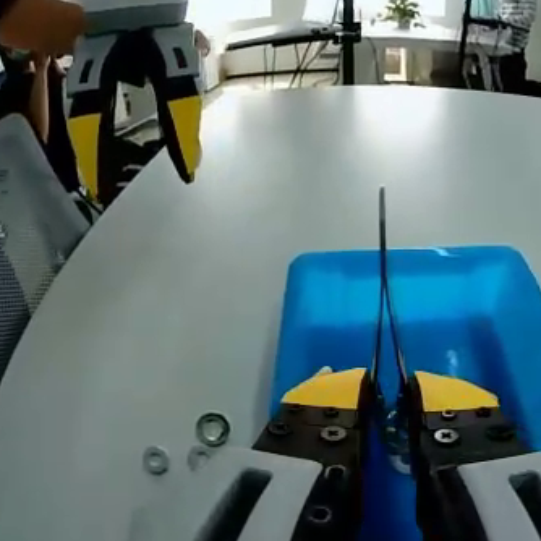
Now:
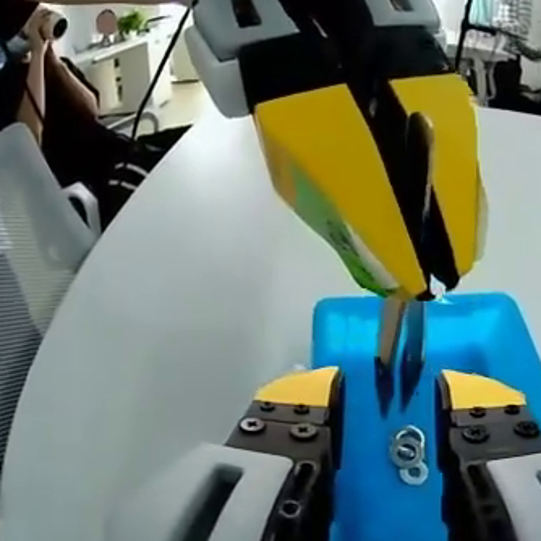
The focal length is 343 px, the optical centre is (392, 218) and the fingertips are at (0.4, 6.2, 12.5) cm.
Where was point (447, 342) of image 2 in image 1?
[450, 303]
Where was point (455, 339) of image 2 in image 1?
[459, 299]
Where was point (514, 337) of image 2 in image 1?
[525, 297]
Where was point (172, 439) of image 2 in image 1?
[156, 419]
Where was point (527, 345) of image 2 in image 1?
[540, 305]
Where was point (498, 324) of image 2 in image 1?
[505, 282]
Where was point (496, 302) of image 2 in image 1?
[502, 256]
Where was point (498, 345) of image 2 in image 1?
[506, 306]
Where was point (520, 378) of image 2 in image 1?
[533, 343]
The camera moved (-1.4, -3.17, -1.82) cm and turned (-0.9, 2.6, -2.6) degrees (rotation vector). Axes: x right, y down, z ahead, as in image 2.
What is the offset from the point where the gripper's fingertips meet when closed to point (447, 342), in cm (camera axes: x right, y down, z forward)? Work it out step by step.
Match in image 1: (450, 303)
Lens distortion: too large to triangulate
Depth ≈ 21.6 cm
Right of the camera ≈ 3.7 cm
Down from the camera ≈ 8.3 cm
From the fingertips = (right, down, depth) - fingertips = (3.7, 8.3, 21.6) - (0.4, 6.2, 12.5) = (3.3, 2.1, 9.1) cm
Between the fingers? no
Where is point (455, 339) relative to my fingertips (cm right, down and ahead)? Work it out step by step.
Match in image 1: (459, 299)
Lens distortion: too large to triangulate
Depth ≈ 21.6 cm
Right of the camera ≈ 4.2 cm
Down from the camera ≈ 8.1 cm
From the fingertips = (right, down, depth) - fingertips = (4.2, 8.1, 21.6) - (0.4, 6.2, 12.5) = (3.8, 1.9, 9.1) cm
Between the fingers? no
